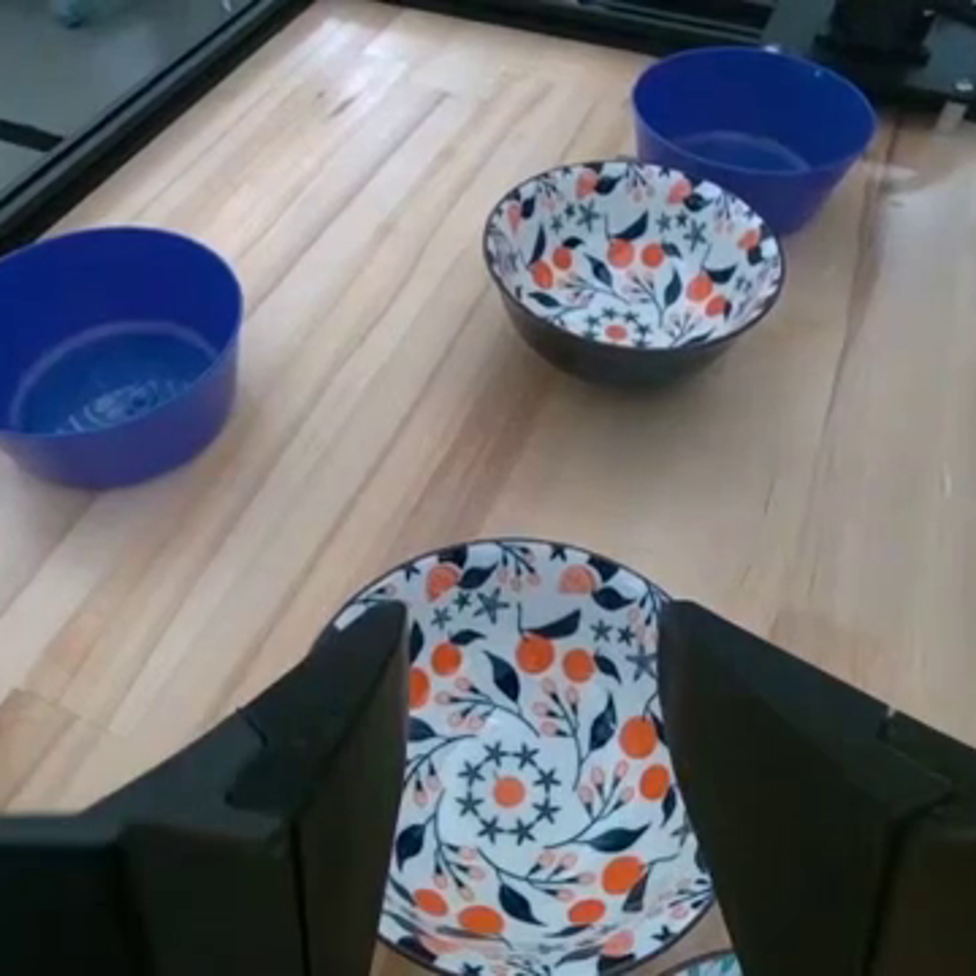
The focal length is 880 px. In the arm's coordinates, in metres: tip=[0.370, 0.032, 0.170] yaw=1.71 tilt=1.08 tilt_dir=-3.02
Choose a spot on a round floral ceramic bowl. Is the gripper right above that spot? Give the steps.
Round floral ceramic bowl: pixel (546, 879)
Spot straight below the gripper: below the picture
Offset right in the picture: about 0.017 m
Offset up in the picture: about 0.024 m
Picture right, in the arm's axes = (cos(yaw), sin(yaw)) = (cos(1.71), sin(1.71)) = (-0.139, 0.990)
Picture up, in the arm's axes = (-sin(yaw), cos(yaw)) = (-0.990, -0.139)
Move = offset right * picture right + offset up * picture up = 0.017 * (-0.139, 0.990) + 0.024 * (-0.990, -0.139) = (-0.026, 0.013) m
Goal = tip + move = (0.370, 0.032) + (-0.026, 0.013) = (0.344, 0.045) m
Length of the move = sqrt((-0.026)^2 + 0.013^2) = 0.029 m
Lined up (within 0.02 m)? 0.029 >= 0.02, so no
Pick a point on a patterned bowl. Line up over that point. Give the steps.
Patterned bowl: pixel (635, 258)
Spot straight below the gripper: below the picture
Offset right in the picture: about 0.073 m
Offset up in the picture: about 0.286 m
Picture right, in the arm's axes = (cos(yaw), sin(yaw)) = (cos(1.71), sin(1.71)) = (-0.139, 0.990)
Picture up, in the arm's axes = (-sin(yaw), cos(yaw)) = (-0.990, -0.139)
Move = offset right * picture right + offset up * picture up = 0.073 * (-0.139, 0.990) + 0.286 * (-0.990, -0.139) = (-0.293, 0.033) m
Goal = tip + move = (0.370, 0.032) + (-0.293, 0.033) = (0.077, 0.065) m
Length of the move = sqrt((-0.293)^2 + 0.033^2) = 0.295 m
Lined up before the move (within 0.02 m)? 0.295 >= 0.02, so no
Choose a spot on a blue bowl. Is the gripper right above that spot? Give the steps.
Blue bowl: pixel (82, 342)
Spot straight below the gripper: below the picture
Offset right in the picture: about -0.174 m
Offset up in the picture: about 0.252 m
Picture right, in the arm's axes = (cos(yaw), sin(yaw)) = (cos(1.71), sin(1.71)) = (-0.139, 0.990)
Picture up, in the arm's axes = (-sin(yaw), cos(yaw)) = (-0.990, -0.139)
Move = offset right * picture right + offset up * picture up = -0.174 * (-0.139, 0.990) + 0.252 * (-0.990, -0.139) = (-0.225, -0.207) m
Goal = tip + move = (0.370, 0.032) + (-0.225, -0.207) = (0.145, -0.175) m
Length of the move = sqrt((-0.225)^2 + (-0.207)^2) = 0.306 m
Lined up (within 0.02 m)? 0.306 >= 0.02, so no
